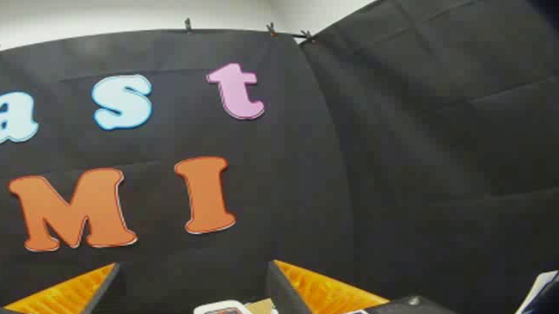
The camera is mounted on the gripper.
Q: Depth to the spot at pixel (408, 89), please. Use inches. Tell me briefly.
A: The spot at pixel (408, 89) has a depth from the camera of 39.3in.
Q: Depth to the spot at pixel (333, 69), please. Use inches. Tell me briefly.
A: The spot at pixel (333, 69) has a depth from the camera of 49.2in.
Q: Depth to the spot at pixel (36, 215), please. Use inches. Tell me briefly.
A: The spot at pixel (36, 215) has a depth from the camera of 23.5in.
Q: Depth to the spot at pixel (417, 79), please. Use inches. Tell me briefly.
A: The spot at pixel (417, 79) has a depth from the camera of 38.0in.
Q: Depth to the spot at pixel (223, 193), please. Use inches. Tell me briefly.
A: The spot at pixel (223, 193) has a depth from the camera of 36.3in.
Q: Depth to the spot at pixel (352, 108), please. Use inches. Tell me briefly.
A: The spot at pixel (352, 108) has a depth from the camera of 46.8in.
